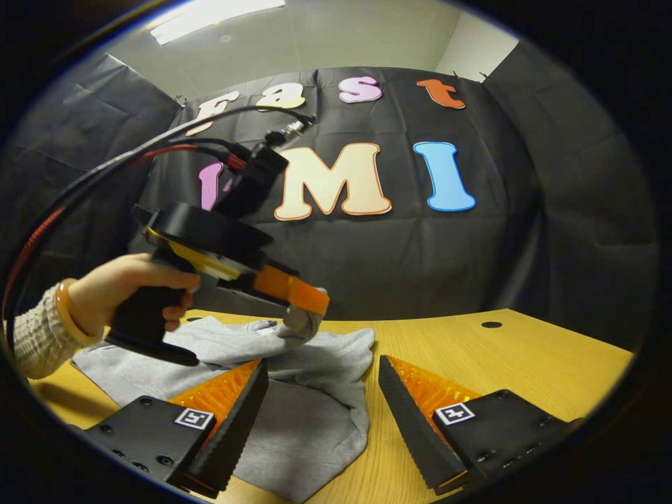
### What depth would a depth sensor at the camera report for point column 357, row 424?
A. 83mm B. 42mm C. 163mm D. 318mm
C

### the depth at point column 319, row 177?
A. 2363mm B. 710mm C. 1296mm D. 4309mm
B

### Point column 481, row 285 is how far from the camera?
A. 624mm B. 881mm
A

